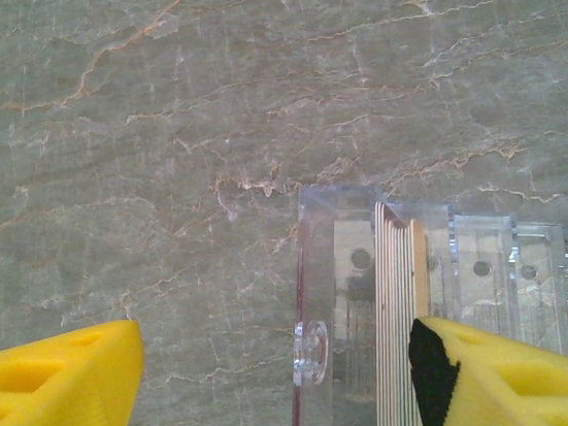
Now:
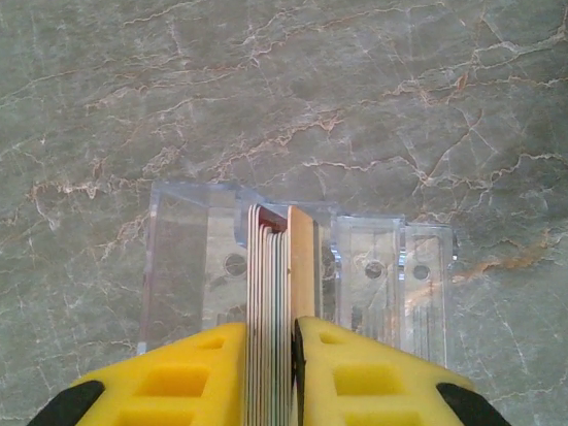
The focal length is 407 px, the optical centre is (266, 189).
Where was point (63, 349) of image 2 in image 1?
[232, 327]
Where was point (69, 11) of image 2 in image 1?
[258, 27]
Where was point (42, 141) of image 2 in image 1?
[227, 141]
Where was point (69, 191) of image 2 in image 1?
[248, 187]
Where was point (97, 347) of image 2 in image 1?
[262, 331]
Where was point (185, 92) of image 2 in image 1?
[362, 108]
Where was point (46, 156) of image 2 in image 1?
[230, 154]
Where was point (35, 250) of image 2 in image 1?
[214, 236]
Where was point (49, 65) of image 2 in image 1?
[238, 73]
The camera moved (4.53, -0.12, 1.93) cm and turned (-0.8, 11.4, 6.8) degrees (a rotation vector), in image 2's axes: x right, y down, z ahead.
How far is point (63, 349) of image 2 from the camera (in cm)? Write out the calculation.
Match in image 1: (232, 327)
Lens distortion: small
Without the rotation = (232, 327) rotated by (0.8, -11.4, -6.8) degrees = (166, 333)
Parallax in x = 166 - 63 = 103 px
Pixels from centre = 166 - 266 = -100 px
Depth = (focal length * move right - pixels from centre * move ahead) / parallax = (407 * 4.53 - (-100) * 1.93) / 103 = (1843.71 - (-193)) / 103 = 2036.71 / 103 = 19.8 cm
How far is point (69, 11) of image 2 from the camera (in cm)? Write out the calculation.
Match in image 1: (258, 27)
Lens distortion: small
Without the rotation = (258, 27) rotated by (0.8, -11.4, -6.8) degrees = (155, 23)
Parallax in x = 155 - 69 = 86 px
Pixels from centre = 155 - 266 = -111 px
Depth = (focal length * move right - pixels from centre * move ahead) / parallax = (407 * 4.53 - (-111) * 1.93) / 86 = (1843.71 - (-214.23)) / 86 = 2057.94 / 86 = 23.9 cm
